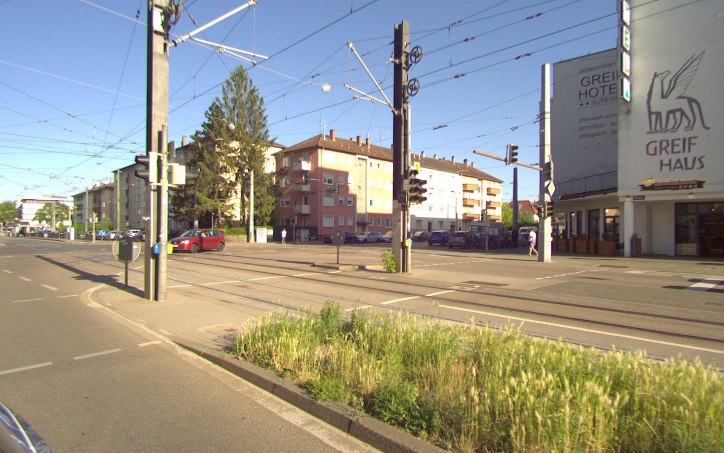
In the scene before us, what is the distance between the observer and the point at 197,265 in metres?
17.5

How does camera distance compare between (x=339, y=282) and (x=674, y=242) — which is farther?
(x=674, y=242)

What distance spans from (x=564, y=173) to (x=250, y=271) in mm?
30871

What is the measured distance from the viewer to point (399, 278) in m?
13.1

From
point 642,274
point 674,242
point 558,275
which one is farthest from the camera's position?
point 674,242

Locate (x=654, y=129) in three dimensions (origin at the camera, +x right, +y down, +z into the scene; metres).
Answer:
(15.43, -5.00, 22.39)

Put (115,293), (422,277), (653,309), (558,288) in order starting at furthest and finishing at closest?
(422,277) > (558,288) > (115,293) > (653,309)

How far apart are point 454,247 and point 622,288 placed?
2472cm

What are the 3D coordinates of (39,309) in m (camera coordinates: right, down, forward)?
(-5.96, 1.49, 7.68)

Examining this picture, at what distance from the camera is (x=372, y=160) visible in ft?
203

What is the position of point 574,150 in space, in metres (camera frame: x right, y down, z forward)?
(18.08, -6.28, 36.01)

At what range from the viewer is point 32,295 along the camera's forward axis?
9.17 meters

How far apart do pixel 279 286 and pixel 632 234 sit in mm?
21022

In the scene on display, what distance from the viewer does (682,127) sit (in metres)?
21.5

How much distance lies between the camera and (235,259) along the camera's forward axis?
21136mm

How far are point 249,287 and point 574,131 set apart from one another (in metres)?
34.2

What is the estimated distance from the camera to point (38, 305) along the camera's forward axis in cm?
809

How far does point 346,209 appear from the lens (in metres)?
57.8

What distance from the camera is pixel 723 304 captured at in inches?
341

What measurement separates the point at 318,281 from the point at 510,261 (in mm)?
14188

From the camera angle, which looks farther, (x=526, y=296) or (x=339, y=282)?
(x=339, y=282)

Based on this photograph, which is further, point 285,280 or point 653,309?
point 285,280

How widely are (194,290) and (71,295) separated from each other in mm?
2559
